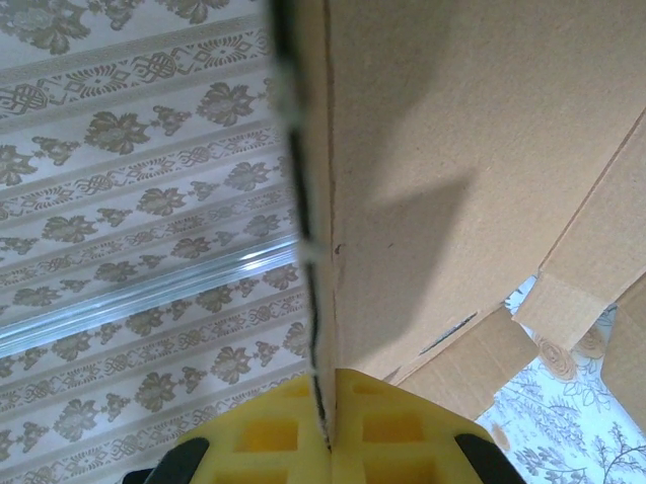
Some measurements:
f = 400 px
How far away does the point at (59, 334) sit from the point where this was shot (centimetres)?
Somewhere near 73.9 centimetres.
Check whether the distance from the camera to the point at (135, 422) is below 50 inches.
Yes
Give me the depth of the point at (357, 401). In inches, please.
Looks like 2.9 inches.
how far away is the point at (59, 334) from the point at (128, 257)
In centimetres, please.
22.5 centimetres or so.
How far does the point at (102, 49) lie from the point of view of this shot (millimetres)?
Roughly 388 millimetres from the viewpoint.
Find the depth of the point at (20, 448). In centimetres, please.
65.2 centimetres.
